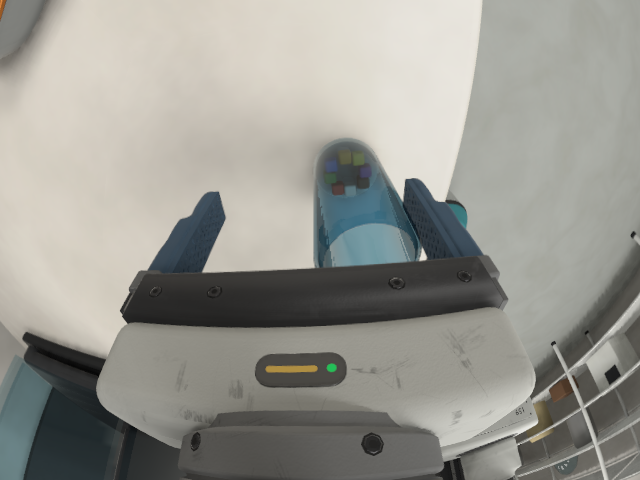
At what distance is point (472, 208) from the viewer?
1242mm

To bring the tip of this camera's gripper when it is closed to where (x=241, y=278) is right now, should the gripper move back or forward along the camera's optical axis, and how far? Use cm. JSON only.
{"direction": "back", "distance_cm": 8.5}

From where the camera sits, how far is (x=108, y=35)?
138 mm

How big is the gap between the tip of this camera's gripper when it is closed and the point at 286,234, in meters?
0.11

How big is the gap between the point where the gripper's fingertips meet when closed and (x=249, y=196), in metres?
0.10

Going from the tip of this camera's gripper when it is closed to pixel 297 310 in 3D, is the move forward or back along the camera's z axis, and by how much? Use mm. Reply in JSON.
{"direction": "back", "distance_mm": 95}

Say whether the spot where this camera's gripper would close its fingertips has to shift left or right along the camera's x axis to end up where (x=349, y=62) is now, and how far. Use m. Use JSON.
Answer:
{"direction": "right", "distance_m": 0.027}

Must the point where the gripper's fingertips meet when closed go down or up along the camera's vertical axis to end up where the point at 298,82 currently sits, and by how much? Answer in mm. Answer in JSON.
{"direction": "up", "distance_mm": 93}

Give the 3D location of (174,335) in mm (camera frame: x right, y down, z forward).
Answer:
(-37, 24, 60)

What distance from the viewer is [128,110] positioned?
183 mm

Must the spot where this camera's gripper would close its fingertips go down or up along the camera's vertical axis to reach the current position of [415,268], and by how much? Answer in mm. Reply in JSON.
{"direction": "down", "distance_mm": 33}

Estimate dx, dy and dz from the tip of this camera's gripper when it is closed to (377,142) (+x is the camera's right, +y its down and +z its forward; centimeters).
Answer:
(5.2, -5.5, 5.2)

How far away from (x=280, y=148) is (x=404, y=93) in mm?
110

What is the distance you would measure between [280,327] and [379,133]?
18.9cm

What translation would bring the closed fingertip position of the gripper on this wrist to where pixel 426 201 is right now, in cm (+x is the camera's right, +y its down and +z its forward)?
(5.9, 0.6, -3.0)

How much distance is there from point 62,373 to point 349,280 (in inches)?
31.78

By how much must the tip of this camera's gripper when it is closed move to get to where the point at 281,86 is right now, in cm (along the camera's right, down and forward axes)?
(-2.4, -9.1, 2.3)

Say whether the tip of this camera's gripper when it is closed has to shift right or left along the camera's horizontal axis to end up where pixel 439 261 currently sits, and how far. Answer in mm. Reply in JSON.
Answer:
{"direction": "right", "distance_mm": 41}

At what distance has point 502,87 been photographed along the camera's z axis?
2.854 ft

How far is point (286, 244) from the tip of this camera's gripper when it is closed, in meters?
0.12
